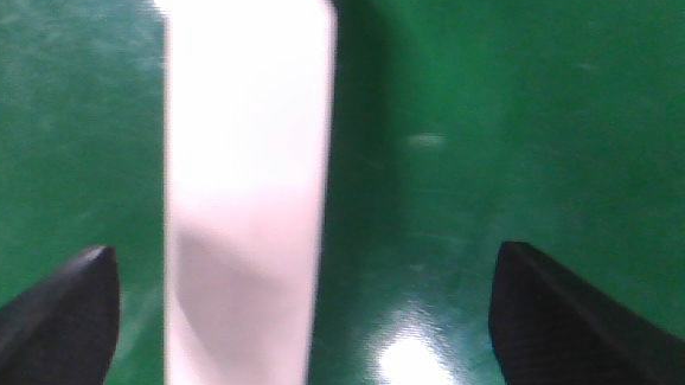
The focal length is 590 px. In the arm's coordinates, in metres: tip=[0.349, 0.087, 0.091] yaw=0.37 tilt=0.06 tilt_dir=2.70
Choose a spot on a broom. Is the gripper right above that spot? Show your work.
Broom: pixel (248, 172)
Going straight down, the gripper lands at: (309, 228)
Error right in the picture ≈ -0.015 m
Error up in the picture ≈ 0.014 m
Picture right, in the arm's axes = (cos(yaw), sin(yaw)) = (cos(0.37), sin(0.37)) = (0.932, 0.362)
Picture up, in the arm's axes = (-sin(yaw), cos(yaw)) = (-0.362, 0.932)
Move = error right × picture right + error up × picture up = -0.015 × (0.932, 0.362) + 0.014 × (-0.362, 0.932) = (-0.019, 0.008) m
New position = tip + move = (0.349, 0.087) + (-0.019, 0.008) = (0.330, 0.095) m
Distance to move = √((-0.019)² + 0.008²) = 0.021 m
Lined up (within 0.02 m)? 0.021 ≥ 0.02, so no
